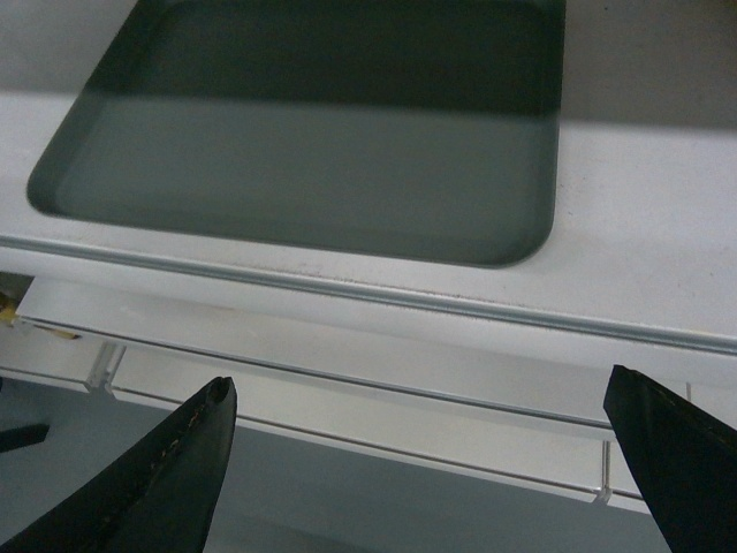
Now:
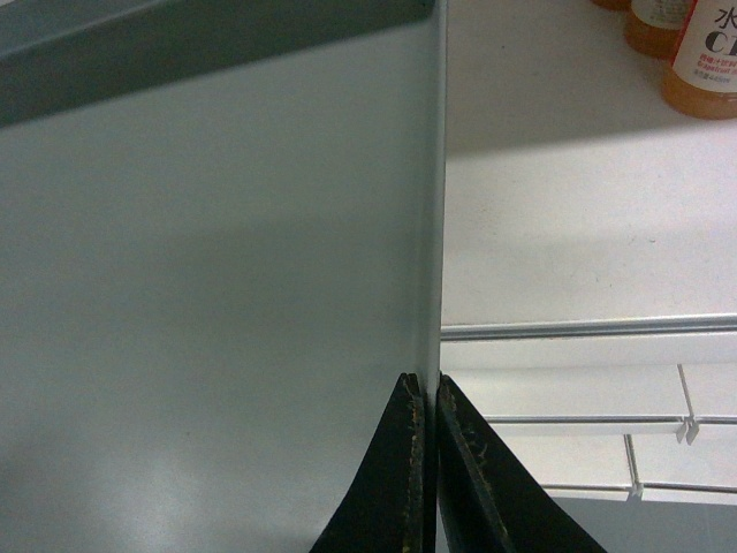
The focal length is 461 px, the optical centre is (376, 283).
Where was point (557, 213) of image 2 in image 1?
[645, 206]
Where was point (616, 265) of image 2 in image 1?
[702, 274]
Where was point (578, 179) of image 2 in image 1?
[673, 174]
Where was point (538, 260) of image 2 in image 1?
[616, 253]
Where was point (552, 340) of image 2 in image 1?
[619, 340]
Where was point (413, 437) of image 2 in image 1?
on the gripper
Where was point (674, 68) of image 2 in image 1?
out of view
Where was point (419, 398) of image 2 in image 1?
on the gripper
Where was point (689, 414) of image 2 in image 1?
hidden
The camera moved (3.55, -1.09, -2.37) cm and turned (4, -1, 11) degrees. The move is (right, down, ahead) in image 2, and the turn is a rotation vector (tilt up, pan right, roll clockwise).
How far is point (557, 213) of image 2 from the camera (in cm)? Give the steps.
Match in image 1: (645, 206)
Lens distortion: small
Corrected for the turn = (645, 206) rotated by (-4, 1, -11) degrees = (636, 188)
Parallax in x = 636 − 557 = 79 px
Pixels from centre = 636 − 376 = 260 px
Depth = (focal length × move right − pixels from centre × move ahead) ÷ parallax = (461 × 3.55 − 260 × (-2.37)) ÷ 79 = (1636.55 − (-616.2)) ÷ 79 = 2252.75 ÷ 79 = 28.5 cm
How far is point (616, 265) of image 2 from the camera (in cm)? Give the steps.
Match in image 1: (702, 274)
Lens distortion: small
Corrected for the turn = (702, 274) rotated by (-4, 1, -11) degrees = (708, 243)
Parallax in x = 708 − 616 = 92 px
Pixels from centre = 708 − 376 = 332 px
Depth = (focal length × move right − pixels from centre × move ahead) ÷ parallax = (461 × 3.55 − 332 × (-2.37)) ÷ 92 = (1636.55 − (-786.84)) ÷ 92 = 2423.39 ÷ 92 = 26.3 cm
